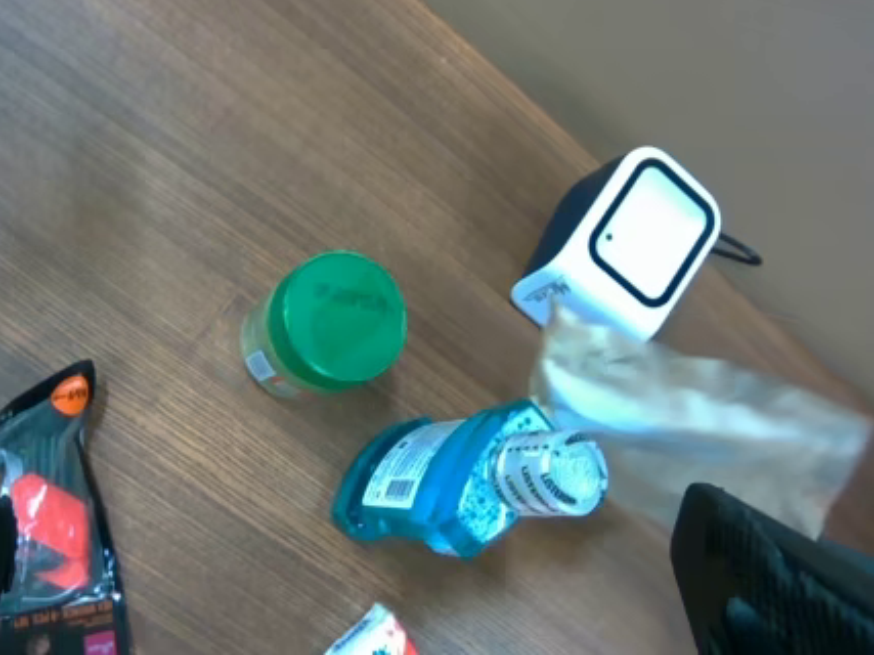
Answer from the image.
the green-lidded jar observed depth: 31.8 centimeters
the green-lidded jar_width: 6.1 centimeters
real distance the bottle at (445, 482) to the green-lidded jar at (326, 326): 9.0 centimeters
